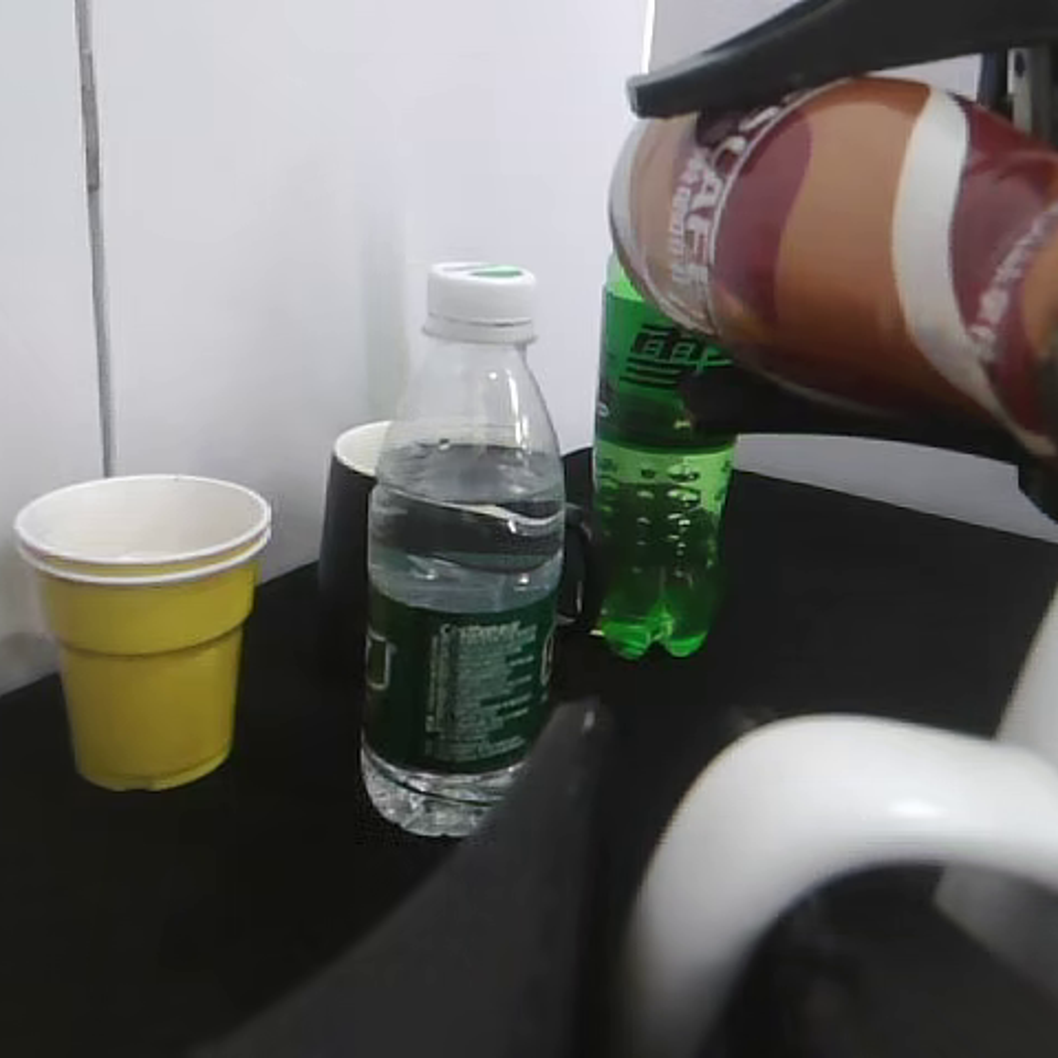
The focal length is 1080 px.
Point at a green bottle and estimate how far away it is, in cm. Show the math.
Location: (660, 497)
Edges: (591, 457), (732, 468)
Span in pixels = √((732 - 591)² + (468 - 457)²) = 141 px
Actual span ≈ 6.3 cm
Depth = focal length · actual span / span in pixels = 1080 · 6.3 / 141 = 48.3 cm
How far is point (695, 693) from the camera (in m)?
0.447
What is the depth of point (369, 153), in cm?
51.0
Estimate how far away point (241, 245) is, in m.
0.453
